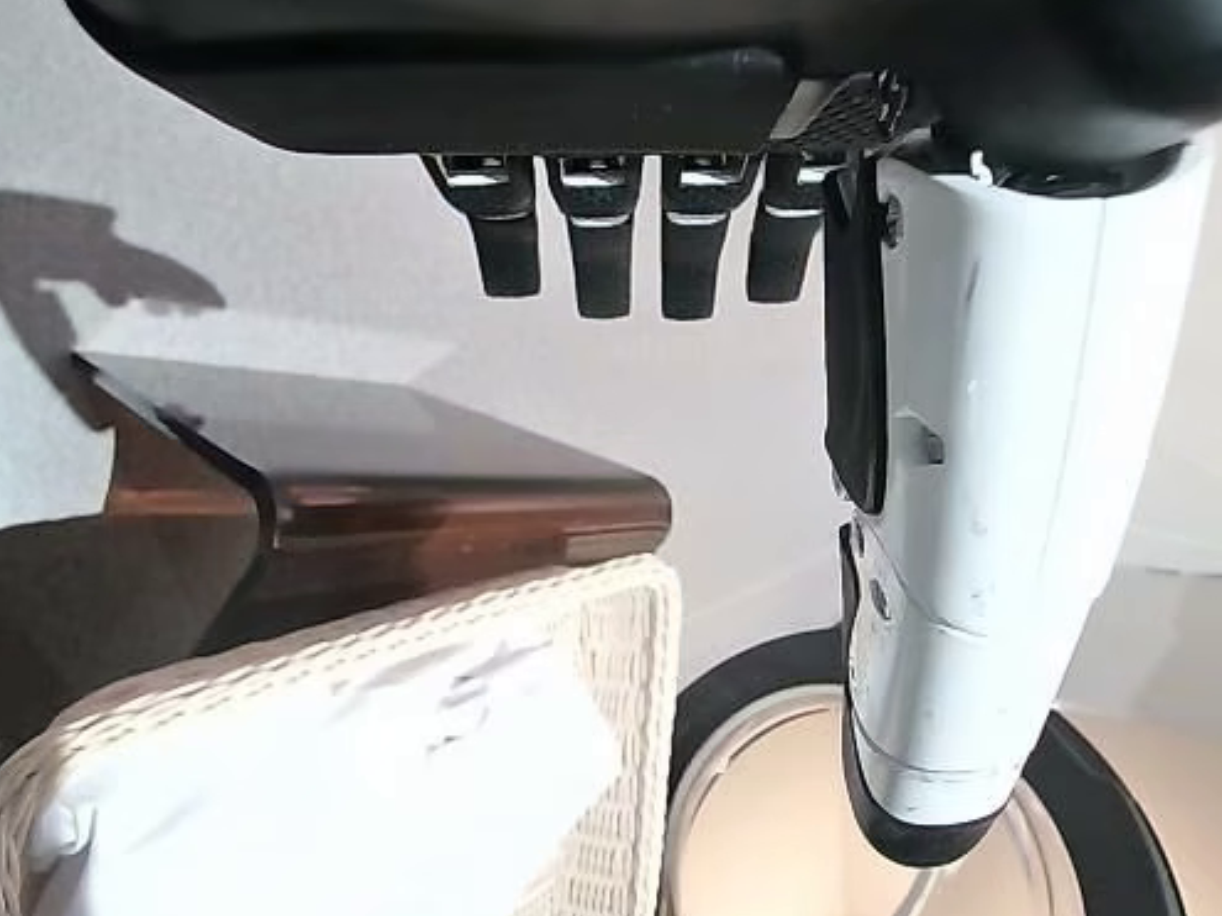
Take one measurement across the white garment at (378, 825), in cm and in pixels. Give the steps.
True span ≈ 25.8 cm
Edges: (32, 914), (618, 764)
Apparent span = sqrt((618 - 32)^2 + (914 - 764)^2) = 605 px
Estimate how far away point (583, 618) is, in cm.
39.0
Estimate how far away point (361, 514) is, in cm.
35.3
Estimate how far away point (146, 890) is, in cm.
25.5
